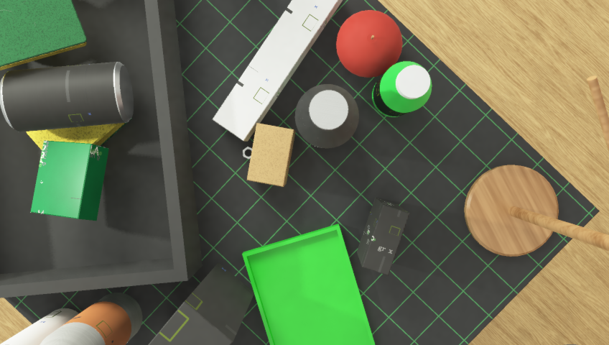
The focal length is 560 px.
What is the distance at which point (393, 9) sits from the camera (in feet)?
4.29

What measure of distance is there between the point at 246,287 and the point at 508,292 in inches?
12.23

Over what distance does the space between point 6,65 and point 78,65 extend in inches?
2.69

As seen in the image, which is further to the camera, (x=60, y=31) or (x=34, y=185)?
(x=34, y=185)

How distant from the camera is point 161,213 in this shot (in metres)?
0.67

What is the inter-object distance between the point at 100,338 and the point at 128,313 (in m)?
0.08

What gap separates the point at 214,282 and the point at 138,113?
0.22m

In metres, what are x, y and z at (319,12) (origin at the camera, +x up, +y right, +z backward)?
(0.177, 0.016, -0.618)

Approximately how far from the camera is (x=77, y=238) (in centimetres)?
67.1

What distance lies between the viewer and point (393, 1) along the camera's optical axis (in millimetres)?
1306

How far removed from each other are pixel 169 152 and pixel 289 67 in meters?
0.16

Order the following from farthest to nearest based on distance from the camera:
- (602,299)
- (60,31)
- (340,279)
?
(602,299) > (340,279) > (60,31)

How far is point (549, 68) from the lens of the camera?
4.279 ft

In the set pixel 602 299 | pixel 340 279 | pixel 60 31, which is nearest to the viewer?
pixel 60 31

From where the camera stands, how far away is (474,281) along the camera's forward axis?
0.66 meters

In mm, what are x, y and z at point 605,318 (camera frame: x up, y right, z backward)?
(-347, 714, -1328)

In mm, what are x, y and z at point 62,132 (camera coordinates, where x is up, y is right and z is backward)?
(45, -277, -637)

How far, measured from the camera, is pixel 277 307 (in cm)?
66.9

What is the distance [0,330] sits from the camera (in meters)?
1.37

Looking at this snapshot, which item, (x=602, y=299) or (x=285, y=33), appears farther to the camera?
(x=602, y=299)

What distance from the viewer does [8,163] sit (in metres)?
0.67

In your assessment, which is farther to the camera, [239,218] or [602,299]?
[602,299]

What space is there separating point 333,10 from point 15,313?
3.828 ft
